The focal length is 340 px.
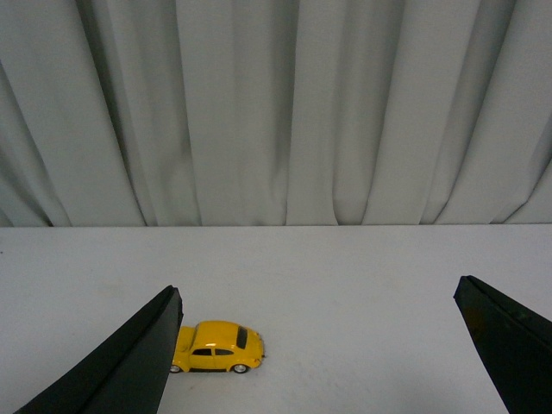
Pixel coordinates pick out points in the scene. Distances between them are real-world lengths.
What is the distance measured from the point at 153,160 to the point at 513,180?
522mm

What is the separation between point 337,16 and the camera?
1.243ft

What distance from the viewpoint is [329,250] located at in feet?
1.68

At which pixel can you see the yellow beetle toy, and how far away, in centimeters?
[216,347], 33.3 centimeters

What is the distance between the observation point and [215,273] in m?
0.47

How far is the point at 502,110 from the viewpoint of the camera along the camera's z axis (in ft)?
1.41

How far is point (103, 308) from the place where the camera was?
42.6cm

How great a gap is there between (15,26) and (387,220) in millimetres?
549

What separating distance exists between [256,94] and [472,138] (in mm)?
298

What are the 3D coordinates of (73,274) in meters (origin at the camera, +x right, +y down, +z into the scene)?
(-0.284, 0.089, 0.477)

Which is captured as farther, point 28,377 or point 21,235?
point 21,235

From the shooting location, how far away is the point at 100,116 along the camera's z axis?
17.41 inches

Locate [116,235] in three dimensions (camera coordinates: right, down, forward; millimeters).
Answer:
(-257, 40, 551)

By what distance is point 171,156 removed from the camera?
0.49 m

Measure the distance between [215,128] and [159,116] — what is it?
78 millimetres

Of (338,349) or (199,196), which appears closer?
(338,349)

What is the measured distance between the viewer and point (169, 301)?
91mm

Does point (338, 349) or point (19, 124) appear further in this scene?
point (19, 124)
